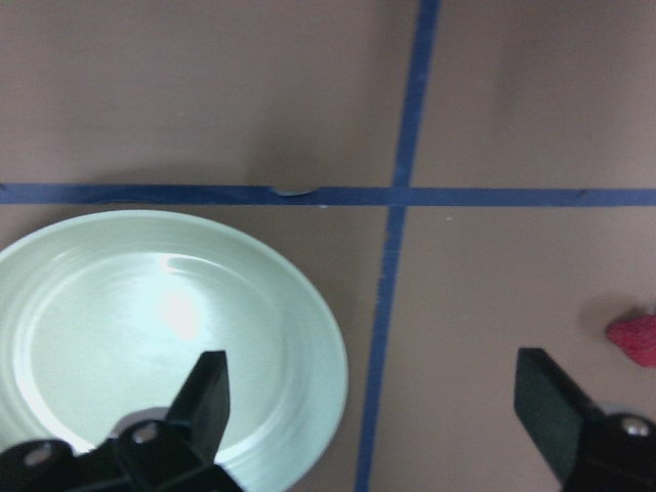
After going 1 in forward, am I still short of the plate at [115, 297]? yes
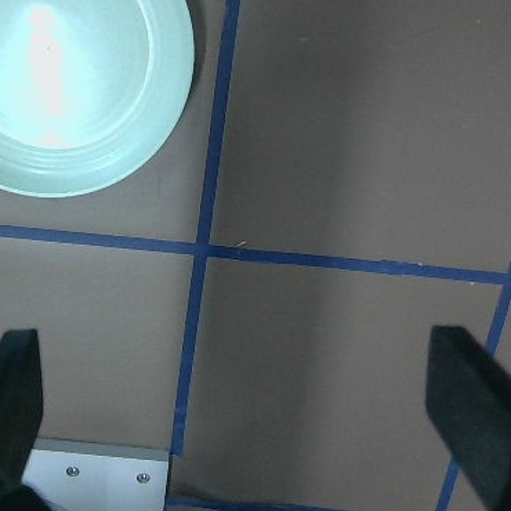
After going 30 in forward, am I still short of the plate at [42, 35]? no
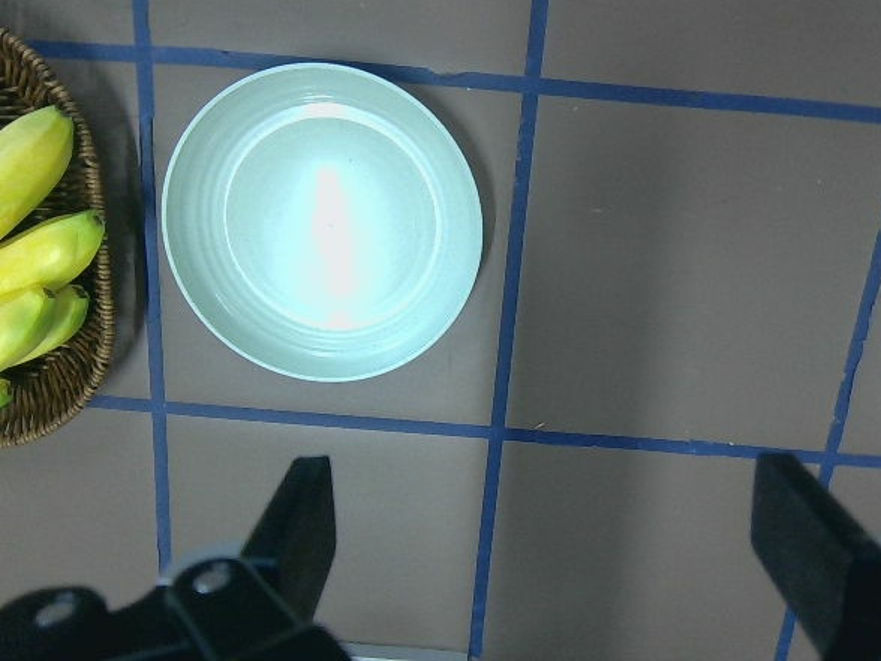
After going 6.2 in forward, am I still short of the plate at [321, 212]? yes
